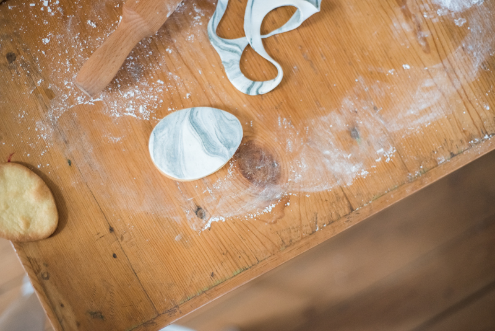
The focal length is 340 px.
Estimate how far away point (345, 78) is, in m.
0.31
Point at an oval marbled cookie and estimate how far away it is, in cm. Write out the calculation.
Pixel: (195, 142)
Opposite edges: (151, 157), (241, 126)
Size in the image = √((241 − 151)² + (157 − 126)²) = 95 px
Physical size ≈ 8.3 cm
Depth = focal length × physical size / size in the image = 340 × 8.3 / 95 = 29.7 cm
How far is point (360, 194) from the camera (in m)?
0.31
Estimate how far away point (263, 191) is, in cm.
30.6
